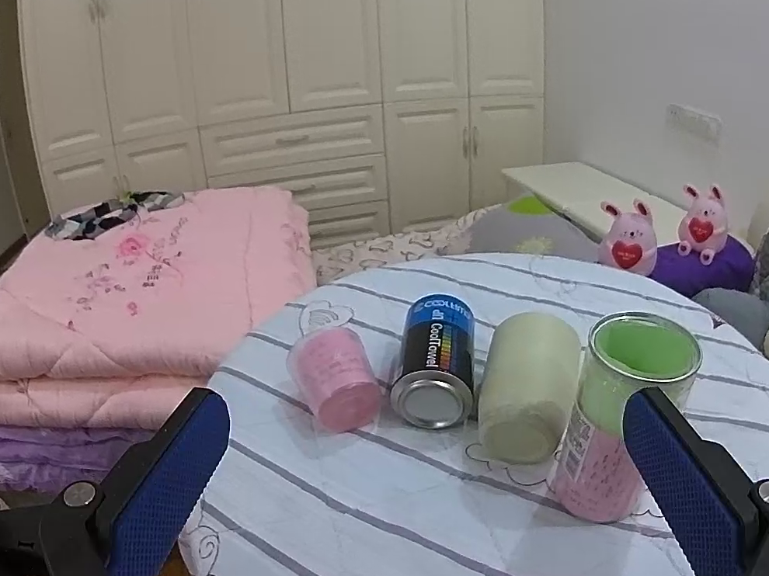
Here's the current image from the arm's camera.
The vector from the pink cup located at <335, 380> to the pale cream cup located at <523, 388> has a length of six inches.
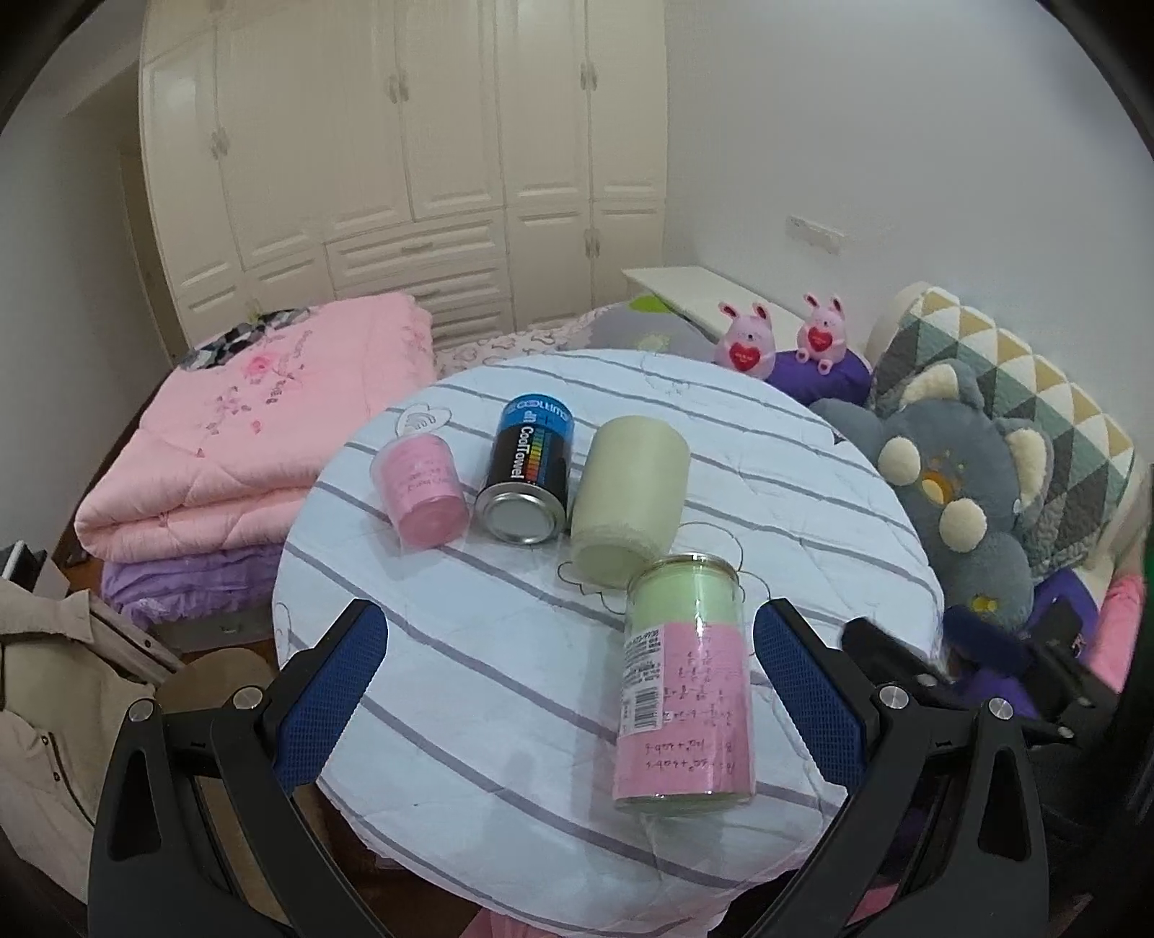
The vector from the small pink cup located at <424, 491> to the round table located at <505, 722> has a length of six inches.
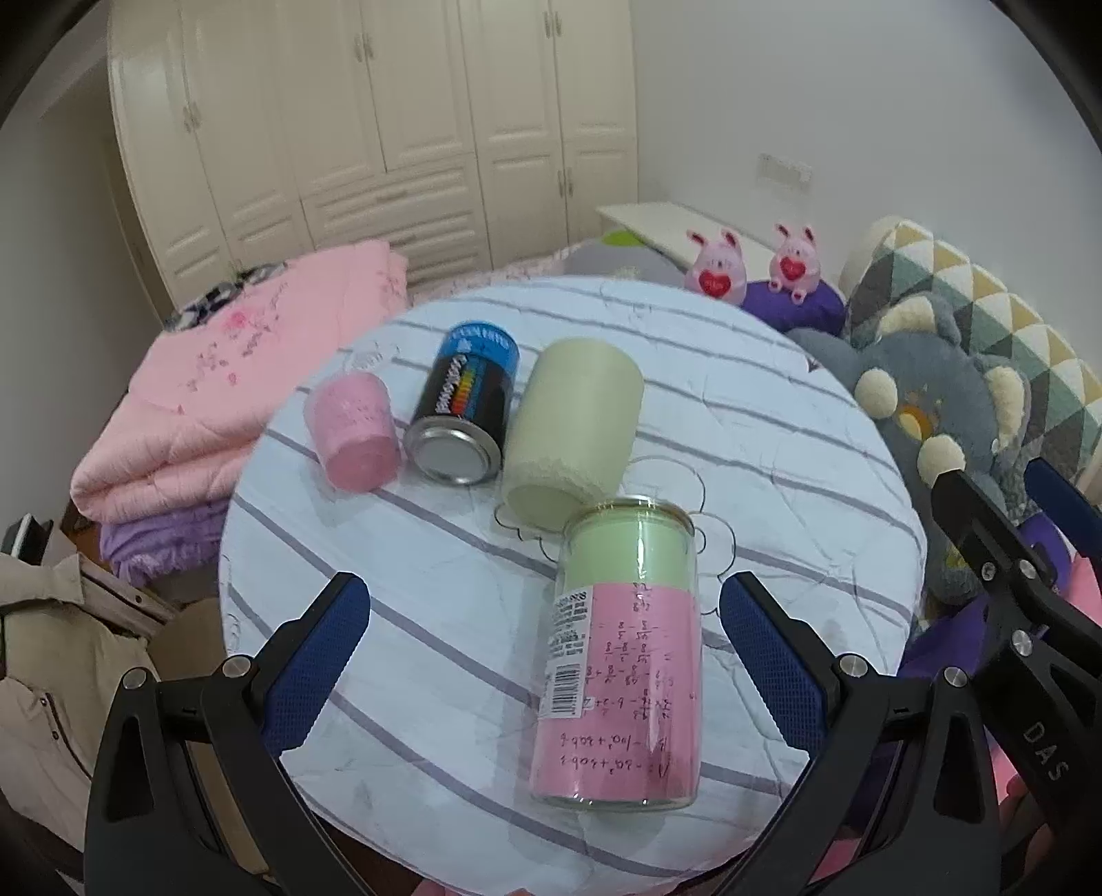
The vector from the striped table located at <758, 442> to the pale green cup located at <572, 435> has a length of six inches.
